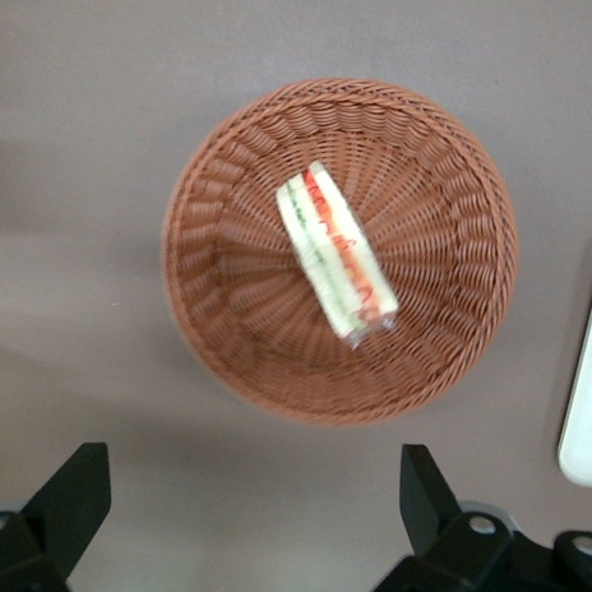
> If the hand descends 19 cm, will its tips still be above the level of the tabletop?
Yep
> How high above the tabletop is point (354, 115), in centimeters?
3.7 cm
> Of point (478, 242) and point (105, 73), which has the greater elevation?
Point (478, 242)
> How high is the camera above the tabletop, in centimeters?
45.8 cm
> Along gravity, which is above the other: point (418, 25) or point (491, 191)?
Point (491, 191)
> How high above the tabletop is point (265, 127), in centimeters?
4.0 cm
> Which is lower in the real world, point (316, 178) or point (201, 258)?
Point (201, 258)
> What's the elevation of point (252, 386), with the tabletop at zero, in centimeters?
4.8 cm
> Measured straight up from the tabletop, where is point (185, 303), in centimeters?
5.0 cm
